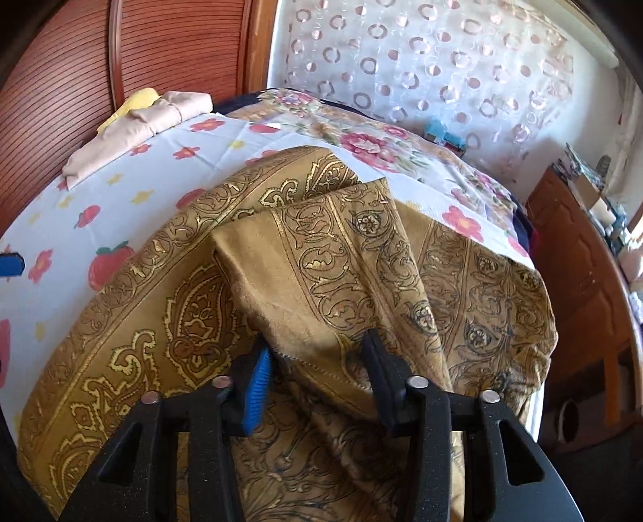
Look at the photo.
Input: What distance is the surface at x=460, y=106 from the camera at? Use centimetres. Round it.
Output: 122 cm
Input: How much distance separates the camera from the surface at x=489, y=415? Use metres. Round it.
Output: 0.05 m
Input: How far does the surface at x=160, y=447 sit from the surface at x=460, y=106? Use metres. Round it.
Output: 1.97 m
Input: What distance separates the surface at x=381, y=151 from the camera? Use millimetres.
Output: 915 mm
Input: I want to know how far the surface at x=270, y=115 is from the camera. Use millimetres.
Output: 933 mm
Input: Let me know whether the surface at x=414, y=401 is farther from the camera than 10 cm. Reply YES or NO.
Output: NO
